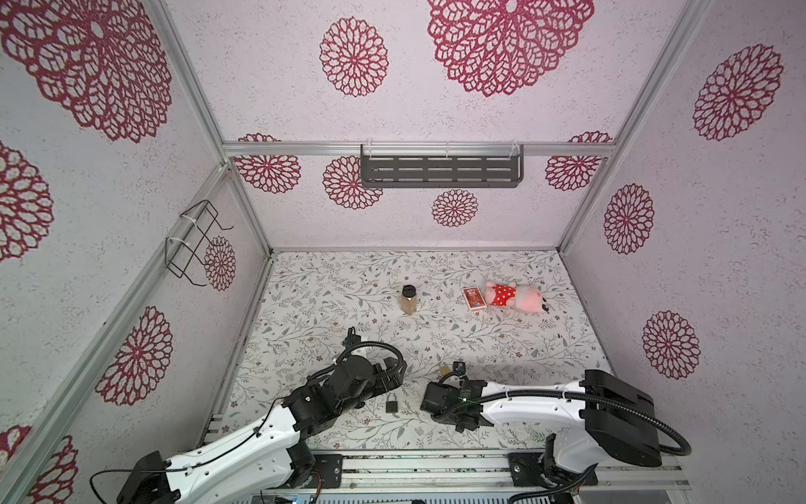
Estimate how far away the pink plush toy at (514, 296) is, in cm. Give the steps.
Actual size ~ 18.7 cm
Edge pixels: (485, 290), (543, 301)
Apparent size = sqrt((543 - 485)**2 + (301 - 290)**2) = 59 px
Focal length ~ 310 px
Distance from the camera = focal length * actual size / apparent size = 310 * 18.7 / 59 = 98.3 cm
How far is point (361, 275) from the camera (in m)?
1.157
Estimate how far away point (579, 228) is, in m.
1.172
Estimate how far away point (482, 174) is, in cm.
95.2
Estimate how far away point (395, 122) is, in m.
0.903
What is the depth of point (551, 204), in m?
1.131
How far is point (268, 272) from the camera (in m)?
1.192
